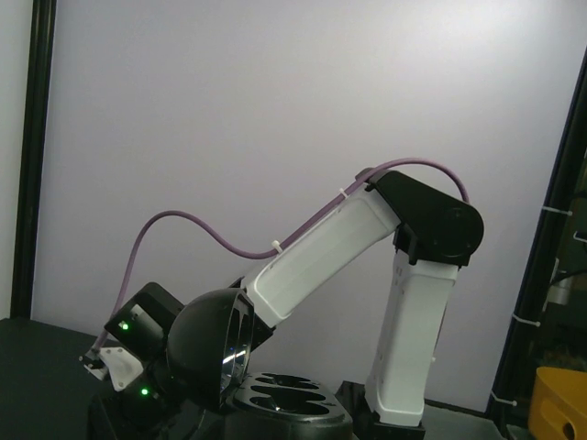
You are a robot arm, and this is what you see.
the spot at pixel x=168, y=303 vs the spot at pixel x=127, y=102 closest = spot at pixel x=168, y=303
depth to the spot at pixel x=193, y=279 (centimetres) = 82.5
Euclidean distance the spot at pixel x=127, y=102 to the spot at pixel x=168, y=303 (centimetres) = 53.5
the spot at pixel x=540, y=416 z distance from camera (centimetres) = 71.0
